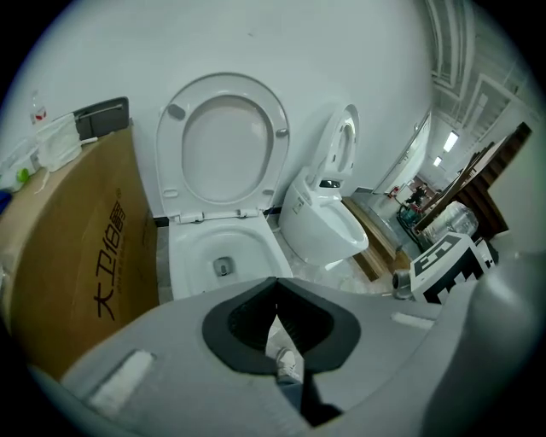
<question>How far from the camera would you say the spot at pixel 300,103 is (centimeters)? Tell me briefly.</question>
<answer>52.8 cm or so.</answer>
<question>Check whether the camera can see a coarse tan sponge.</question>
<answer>No</answer>
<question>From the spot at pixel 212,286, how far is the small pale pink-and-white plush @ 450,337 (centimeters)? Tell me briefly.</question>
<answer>I don't see the small pale pink-and-white plush anywhere in the frame.</answer>
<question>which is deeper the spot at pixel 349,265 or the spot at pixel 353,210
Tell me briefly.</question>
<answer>The spot at pixel 353,210, I'd say.</answer>
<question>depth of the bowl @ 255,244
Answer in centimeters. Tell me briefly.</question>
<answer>Roughly 50.1 cm.</answer>
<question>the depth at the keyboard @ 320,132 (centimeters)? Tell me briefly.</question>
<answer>I don't see any keyboard in this image.</answer>
